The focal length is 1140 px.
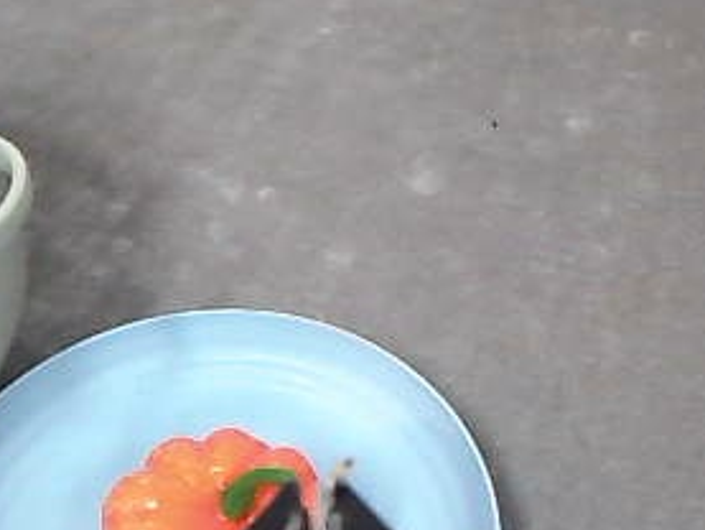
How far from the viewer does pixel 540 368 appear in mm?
460

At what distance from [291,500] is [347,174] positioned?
43.2 centimetres

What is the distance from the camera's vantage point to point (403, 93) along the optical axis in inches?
23.17

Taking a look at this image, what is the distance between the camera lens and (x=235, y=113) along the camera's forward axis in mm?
578

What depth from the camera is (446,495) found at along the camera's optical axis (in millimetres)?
406

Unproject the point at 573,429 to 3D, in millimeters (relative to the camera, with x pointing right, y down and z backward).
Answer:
(84, 63, -438)

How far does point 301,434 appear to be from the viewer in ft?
1.421

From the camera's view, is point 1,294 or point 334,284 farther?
point 334,284

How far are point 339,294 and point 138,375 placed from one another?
0.313 ft

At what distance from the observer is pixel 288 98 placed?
58.6cm

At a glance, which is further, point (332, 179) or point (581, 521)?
point (332, 179)

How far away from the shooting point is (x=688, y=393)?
450 mm

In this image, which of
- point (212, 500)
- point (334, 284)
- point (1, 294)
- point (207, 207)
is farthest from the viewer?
point (207, 207)

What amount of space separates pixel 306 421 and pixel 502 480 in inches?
3.01

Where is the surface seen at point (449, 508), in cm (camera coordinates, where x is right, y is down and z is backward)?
(3.4, 8.6, -40.4)

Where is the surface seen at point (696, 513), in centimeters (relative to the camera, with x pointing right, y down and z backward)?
(12.2, 8.8, -41.1)

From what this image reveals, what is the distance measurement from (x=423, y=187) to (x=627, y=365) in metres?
0.133

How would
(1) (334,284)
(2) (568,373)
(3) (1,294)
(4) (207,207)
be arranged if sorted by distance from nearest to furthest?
(3) (1,294)
(2) (568,373)
(1) (334,284)
(4) (207,207)

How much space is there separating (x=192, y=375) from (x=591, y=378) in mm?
158

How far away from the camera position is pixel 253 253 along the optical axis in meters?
0.508

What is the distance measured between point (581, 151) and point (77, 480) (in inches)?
11.14

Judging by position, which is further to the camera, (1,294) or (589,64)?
(589,64)

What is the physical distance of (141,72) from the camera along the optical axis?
0.604 metres
